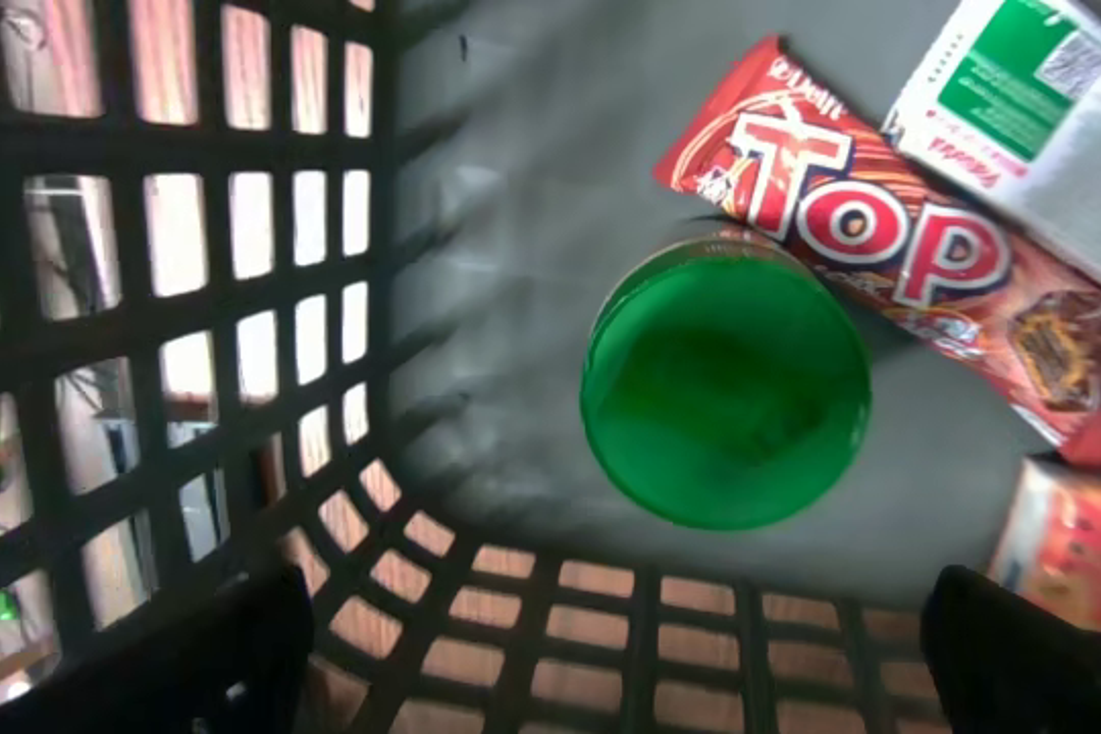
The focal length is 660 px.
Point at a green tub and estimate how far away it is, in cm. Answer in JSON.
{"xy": [726, 382], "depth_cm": 14.6}
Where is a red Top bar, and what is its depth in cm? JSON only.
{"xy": [914, 257], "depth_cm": 19.9}
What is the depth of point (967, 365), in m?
0.223
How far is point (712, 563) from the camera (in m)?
0.248
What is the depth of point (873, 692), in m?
0.204
